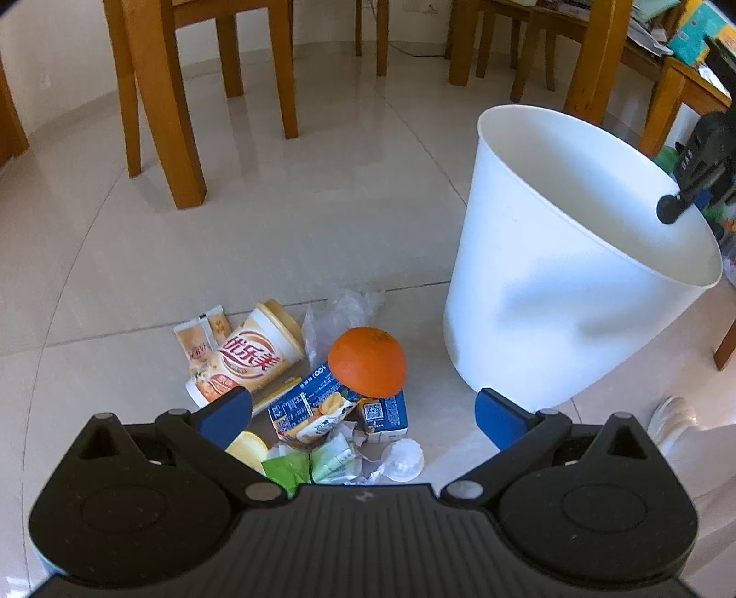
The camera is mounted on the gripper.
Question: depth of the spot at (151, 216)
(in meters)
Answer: 0.520 meters

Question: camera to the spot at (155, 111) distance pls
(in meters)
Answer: 0.426 meters

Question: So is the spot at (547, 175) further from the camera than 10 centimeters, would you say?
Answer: Yes

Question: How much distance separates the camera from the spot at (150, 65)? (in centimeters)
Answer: 36.3 centimeters

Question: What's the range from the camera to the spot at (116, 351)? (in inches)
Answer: 14.3 inches

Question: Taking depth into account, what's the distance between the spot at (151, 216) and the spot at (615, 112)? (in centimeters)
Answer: 176.8 centimeters

